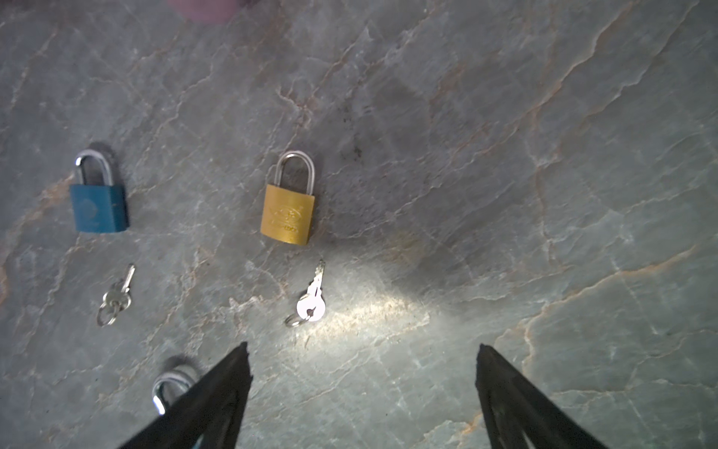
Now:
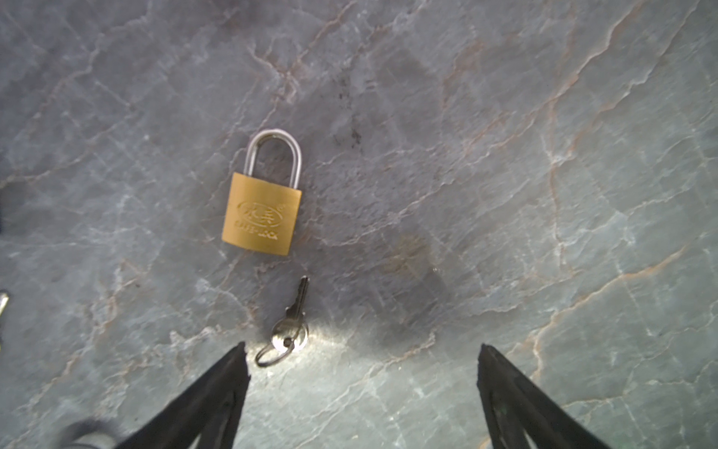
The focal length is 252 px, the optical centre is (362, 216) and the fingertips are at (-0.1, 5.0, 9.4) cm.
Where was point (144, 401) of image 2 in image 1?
[214, 346]
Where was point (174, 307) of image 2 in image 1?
[231, 280]
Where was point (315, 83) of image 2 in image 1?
[325, 112]
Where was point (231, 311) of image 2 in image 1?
[269, 285]
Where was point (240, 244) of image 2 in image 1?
[273, 236]
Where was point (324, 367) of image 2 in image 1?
[338, 334]
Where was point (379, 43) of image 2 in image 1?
[374, 76]
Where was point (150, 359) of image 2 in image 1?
[217, 317]
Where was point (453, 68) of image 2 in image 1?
[438, 89]
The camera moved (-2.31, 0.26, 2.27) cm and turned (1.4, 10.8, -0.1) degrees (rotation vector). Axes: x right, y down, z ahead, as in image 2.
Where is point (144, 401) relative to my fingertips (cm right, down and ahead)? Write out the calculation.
Same point in image 1: (214, 346)
Lens distortion: small
Corrected for the turn = (214, 346) rotated by (-1.4, -10.8, 0.1) degrees = (138, 374)
Disparity in y = 374 − 401 = -27 px
Pixels from centre = 374 − 216 = 158 px
Depth = (focal length × move down − pixels from centre × move ahead) ÷ disparity = (252 × 0.26 − 158 × 2.27) ÷ (-27) = (65.52 − 358.66) ÷ (-27) = -293.14 ÷ (-27) = 10.9 cm
Right of the camera ≈ -9.5 cm
Down from the camera ≈ 7.5 cm
From the fingertips = (right, down, depth) − fingertips = (-9.5, 7.5, 10.9) − (-0.1, 5.0, 9.4) = (-9.4, 2.5, 1.5) cm
Between the fingers? no
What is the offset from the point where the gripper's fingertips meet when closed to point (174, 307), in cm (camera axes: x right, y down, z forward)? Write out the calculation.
Same point in image 1: (231, 280)
Lens distortion: small
Corrected for the turn = (231, 280) rotated by (-1.4, -10.8, 0.1) degrees = (162, 295)
Disparity in x = 162 − 174 = -12 px
Pixels from centre = 162 − 362 = -200 px
Depth = (focal length × move right − pixels from centre × move ahead) ÷ disparity = (252 × (-2.31) − (-200) × 2.27) ÷ (-12) = (-582.12 − (-454)) ÷ (-12) = -128.12 ÷ (-12) = 10.7 cm
Right of the camera ≈ -8.0 cm
Down from the camera ≈ 3.6 cm
From the fingertips = (right, down, depth) − fingertips = (-8.0, 3.6, 10.7) − (-0.1, 5.0, 9.4) = (-7.9, -1.4, 1.3) cm
Between the fingers? no
